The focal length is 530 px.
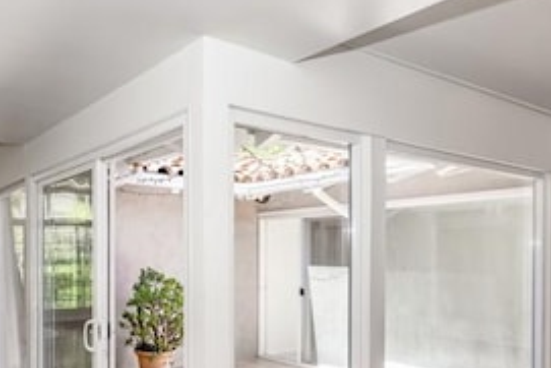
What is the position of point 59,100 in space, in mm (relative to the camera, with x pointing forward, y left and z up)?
(2841, 1207, 453)

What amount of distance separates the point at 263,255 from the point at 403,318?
2.61m

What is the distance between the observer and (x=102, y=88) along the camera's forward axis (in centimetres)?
266

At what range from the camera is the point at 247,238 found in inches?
226

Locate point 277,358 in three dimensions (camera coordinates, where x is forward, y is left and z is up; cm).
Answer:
(452, 0, -156)

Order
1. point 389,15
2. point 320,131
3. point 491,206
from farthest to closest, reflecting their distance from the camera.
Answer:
point 491,206, point 320,131, point 389,15

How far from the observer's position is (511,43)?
9.59 feet

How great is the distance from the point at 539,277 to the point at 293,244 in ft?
7.64

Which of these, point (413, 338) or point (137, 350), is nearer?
point (413, 338)

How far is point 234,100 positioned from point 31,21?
823 mm

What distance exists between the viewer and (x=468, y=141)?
11.0ft

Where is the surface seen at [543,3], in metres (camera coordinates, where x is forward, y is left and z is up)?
(2.63, -1.10, 0.74)

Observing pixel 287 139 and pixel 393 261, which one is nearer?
pixel 287 139

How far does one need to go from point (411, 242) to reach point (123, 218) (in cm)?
368

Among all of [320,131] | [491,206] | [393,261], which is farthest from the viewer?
[491,206]

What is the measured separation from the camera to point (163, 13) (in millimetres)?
1917

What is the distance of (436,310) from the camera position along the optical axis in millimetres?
3786

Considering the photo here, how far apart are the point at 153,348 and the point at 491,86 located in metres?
4.12

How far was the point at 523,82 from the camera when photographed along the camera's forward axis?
343cm

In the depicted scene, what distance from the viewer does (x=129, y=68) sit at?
2402mm

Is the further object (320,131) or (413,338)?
(413,338)

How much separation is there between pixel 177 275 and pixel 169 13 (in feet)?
15.7

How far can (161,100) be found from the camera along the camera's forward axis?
233 centimetres
